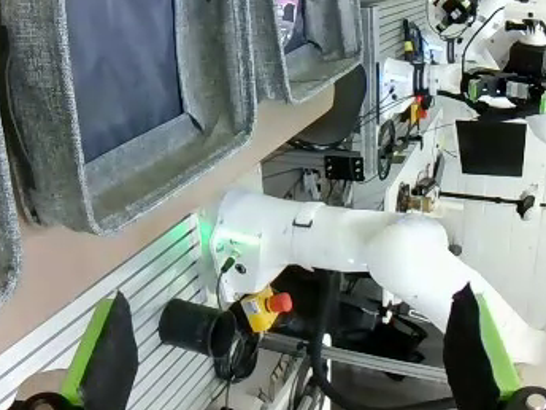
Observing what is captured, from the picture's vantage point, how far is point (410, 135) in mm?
2349

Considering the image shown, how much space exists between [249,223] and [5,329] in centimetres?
58.7

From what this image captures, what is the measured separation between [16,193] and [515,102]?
655 mm

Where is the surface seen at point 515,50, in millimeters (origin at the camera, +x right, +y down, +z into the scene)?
(352, -218, 762)

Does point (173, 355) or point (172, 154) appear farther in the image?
point (173, 355)

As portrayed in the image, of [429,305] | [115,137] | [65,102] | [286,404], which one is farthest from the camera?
[286,404]

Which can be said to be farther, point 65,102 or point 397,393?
point 397,393

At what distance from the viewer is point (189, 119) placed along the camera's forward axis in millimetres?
644

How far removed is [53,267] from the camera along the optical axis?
496mm

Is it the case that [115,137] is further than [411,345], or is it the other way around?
[411,345]

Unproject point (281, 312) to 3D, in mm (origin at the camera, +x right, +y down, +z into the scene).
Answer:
(18, 214, 1133)

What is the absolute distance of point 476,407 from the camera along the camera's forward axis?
112 mm

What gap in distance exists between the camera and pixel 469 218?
12.111ft

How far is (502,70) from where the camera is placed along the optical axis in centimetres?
78.1

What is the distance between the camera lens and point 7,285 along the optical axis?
0.35 metres

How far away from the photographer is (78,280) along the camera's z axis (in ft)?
1.73

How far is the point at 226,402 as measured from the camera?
3.736 ft

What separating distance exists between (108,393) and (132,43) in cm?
47.7

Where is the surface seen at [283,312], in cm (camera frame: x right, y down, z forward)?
(2.3, 23.3, 123.3)

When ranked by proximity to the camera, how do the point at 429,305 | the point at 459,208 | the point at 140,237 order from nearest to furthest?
the point at 140,237, the point at 429,305, the point at 459,208

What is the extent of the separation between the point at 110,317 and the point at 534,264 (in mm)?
3920

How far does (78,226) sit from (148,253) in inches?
16.68

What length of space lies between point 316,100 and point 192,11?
17.59 inches
